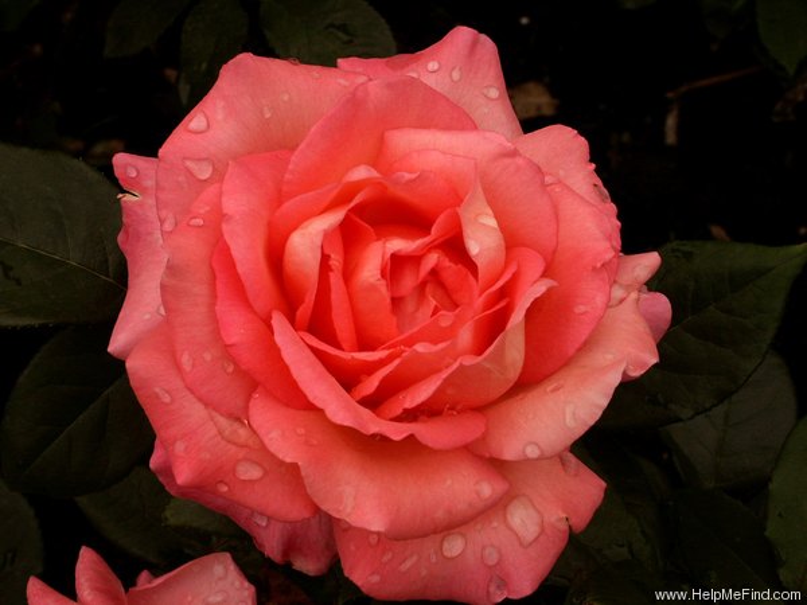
Relative to the camera, the outer rose petal at 139,253 sits at a depth of two hundred sixty-two millimetres.
